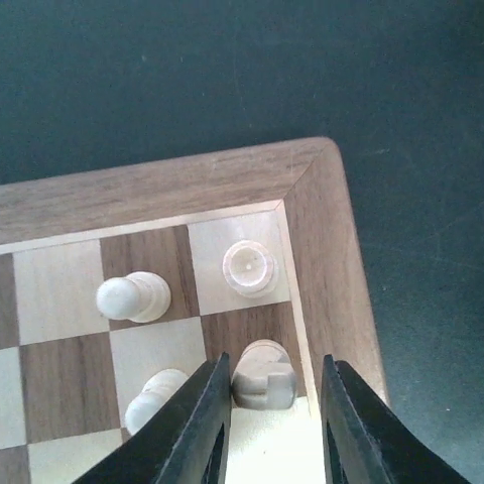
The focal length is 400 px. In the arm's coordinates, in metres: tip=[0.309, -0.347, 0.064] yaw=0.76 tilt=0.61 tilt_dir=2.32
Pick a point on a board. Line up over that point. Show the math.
Board: at (47, 373)
Spot straight below the gripper: (277, 380)
Gap right in the image ~ -0.073 m
Gap up in the image ~ -0.004 m
Image right, in the arm's axes = (cos(yaw), sin(yaw)) = (cos(0.76), sin(0.76)) = (0.725, 0.689)
Image up, in the arm's axes = (-sin(yaw), cos(yaw)) = (-0.689, 0.725)
Move = gap right * image right + gap up * image up = -0.073 * (0.725, 0.689) + (-0.004) * (-0.689, 0.725) = (-0.050, -0.053) m
Target = tip + move = (0.309, -0.347) + (-0.050, -0.053) = (0.259, -0.400) m
Distance to move = sqrt((-0.050)**2 + (-0.053)**2) = 0.073 m
Lined up to begin with (within 0.02 m)? 0.073 >= 0.02, so no
